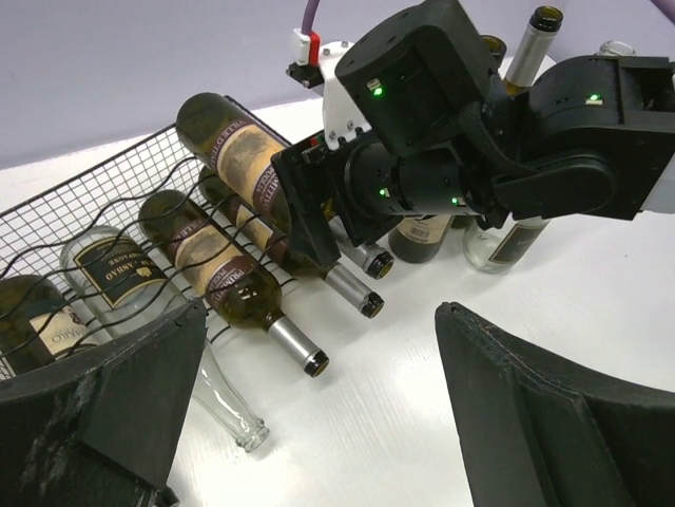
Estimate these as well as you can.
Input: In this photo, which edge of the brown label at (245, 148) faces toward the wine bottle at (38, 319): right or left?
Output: left
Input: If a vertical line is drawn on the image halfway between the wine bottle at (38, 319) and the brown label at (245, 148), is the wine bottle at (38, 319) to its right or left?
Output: left
